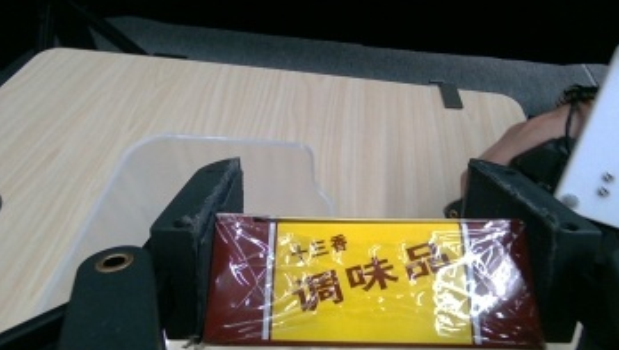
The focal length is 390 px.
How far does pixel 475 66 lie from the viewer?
169.9cm

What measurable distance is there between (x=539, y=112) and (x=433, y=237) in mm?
1726

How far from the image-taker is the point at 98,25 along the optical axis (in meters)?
1.366

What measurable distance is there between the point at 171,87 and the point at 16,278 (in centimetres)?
24.6

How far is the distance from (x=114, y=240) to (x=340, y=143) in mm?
233

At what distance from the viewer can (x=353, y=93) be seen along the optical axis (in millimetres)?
460

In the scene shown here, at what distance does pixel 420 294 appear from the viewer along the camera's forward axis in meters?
0.072

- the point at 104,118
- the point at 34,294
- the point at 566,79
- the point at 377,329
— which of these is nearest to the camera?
the point at 377,329

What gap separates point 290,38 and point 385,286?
181.7 cm

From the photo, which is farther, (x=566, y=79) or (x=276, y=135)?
(x=566, y=79)

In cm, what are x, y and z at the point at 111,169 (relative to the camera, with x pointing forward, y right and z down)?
(37.2, -18.9, -0.5)

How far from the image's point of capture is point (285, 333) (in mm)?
71

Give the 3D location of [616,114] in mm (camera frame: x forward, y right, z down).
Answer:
(173, 142, -28)

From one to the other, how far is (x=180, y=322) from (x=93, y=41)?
5.737 feet

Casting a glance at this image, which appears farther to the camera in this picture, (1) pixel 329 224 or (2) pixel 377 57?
(2) pixel 377 57

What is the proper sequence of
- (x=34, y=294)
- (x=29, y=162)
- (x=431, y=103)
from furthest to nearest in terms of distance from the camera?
(x=431, y=103), (x=29, y=162), (x=34, y=294)

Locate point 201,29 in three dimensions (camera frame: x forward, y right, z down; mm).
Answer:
(1792, -502, -682)

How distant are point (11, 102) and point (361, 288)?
1.656 feet

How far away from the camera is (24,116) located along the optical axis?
1.372 ft

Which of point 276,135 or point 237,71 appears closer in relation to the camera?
point 276,135

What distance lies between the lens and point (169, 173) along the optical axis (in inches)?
11.39

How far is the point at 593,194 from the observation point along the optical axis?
0.176 meters

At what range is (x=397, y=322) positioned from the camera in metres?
0.071
